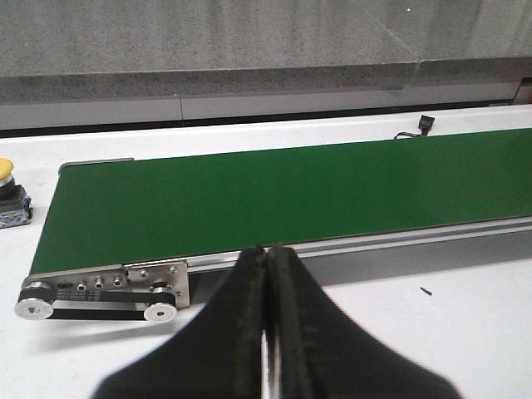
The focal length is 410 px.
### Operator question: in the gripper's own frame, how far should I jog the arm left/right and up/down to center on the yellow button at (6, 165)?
The in-plane displacement from the gripper axis to the yellow button at (6, 165) amounts to 27.4 cm to the left and 6.6 cm down.

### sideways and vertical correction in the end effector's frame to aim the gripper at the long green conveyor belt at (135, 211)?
The in-plane displacement from the gripper axis to the long green conveyor belt at (135, 211) amounts to 12.5 cm to the left and 9.7 cm down.

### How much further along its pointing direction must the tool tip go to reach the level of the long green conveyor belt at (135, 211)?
About 27.4 cm along the axis.

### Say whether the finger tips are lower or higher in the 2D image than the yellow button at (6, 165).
The finger tips are lower in the 2D image.

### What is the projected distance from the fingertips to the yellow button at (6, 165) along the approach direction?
32.7 cm or so.

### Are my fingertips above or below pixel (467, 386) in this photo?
The fingertips appear above pixel (467, 386) in the photo.

